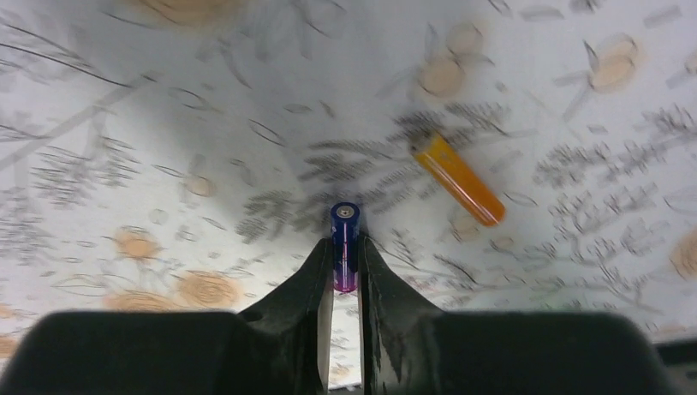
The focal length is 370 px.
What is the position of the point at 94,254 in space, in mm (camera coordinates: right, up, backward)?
(-110, -25, -158)

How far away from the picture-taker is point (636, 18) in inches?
3.75

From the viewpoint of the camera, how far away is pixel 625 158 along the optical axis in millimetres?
122

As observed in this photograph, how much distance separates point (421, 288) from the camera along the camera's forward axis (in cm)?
16.8

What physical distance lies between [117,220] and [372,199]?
101mm

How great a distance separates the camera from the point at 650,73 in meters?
0.104

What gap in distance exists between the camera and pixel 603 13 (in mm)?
95

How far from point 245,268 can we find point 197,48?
9.4 centimetres

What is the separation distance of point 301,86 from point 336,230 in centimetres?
5.2

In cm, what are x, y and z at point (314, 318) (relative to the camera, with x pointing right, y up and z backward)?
(-0.7, -2.4, -7.3)

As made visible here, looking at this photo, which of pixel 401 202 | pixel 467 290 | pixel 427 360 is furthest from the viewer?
pixel 467 290

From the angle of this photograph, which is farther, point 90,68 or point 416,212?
point 416,212

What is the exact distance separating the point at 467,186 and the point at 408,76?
0.040m

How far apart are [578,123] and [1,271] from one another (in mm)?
242

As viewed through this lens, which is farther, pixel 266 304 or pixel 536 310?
pixel 536 310

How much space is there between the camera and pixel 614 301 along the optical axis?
6.74 inches

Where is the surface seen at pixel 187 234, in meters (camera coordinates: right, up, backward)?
(-0.065, -0.015, -0.149)

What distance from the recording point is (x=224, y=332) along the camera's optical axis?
0.106ft

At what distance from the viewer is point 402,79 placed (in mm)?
107

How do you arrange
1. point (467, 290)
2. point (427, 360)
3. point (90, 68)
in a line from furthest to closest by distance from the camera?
point (467, 290) → point (90, 68) → point (427, 360)

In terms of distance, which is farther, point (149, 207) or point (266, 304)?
point (149, 207)

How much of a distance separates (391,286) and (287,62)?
68 millimetres

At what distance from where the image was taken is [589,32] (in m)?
0.098
